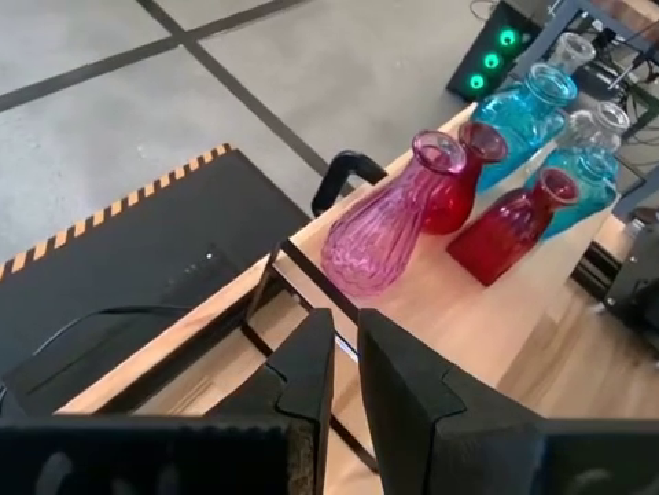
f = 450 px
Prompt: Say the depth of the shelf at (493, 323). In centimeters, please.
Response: 39.6 cm

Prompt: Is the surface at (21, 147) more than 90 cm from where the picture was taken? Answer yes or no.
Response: yes

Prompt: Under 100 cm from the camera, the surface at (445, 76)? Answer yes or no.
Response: no

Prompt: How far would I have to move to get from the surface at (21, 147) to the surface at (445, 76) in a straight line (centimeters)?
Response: 200.7 cm

